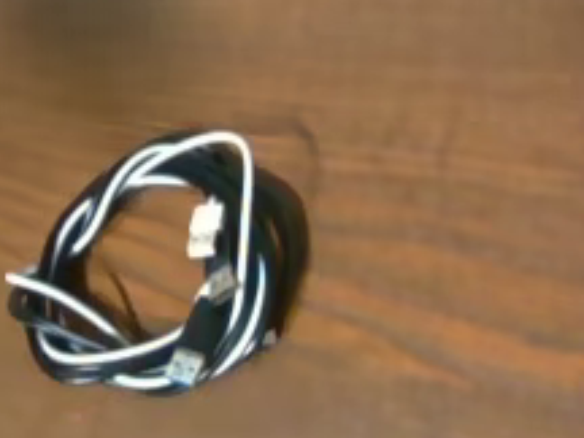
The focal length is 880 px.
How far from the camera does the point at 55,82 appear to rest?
45.3 cm

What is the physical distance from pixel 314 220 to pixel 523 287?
87 millimetres

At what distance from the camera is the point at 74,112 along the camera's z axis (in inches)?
17.41

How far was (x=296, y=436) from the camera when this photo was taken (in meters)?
0.351

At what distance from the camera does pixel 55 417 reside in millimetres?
388

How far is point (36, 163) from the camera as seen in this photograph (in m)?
0.440

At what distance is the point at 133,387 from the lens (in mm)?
364

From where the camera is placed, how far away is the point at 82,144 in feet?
1.422

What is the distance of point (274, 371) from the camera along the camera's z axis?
36.2cm

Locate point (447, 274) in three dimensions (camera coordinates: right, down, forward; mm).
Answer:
(58, 22, 353)

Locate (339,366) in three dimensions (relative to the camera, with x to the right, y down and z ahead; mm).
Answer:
(17, 59, 354)

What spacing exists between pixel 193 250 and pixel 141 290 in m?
0.035

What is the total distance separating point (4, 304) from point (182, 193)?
0.350 feet

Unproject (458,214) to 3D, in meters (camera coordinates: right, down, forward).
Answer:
(0.063, -0.001, 0.360)

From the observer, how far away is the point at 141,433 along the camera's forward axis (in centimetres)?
37.2

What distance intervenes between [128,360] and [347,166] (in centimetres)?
12.3

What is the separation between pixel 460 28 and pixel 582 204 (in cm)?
9.2
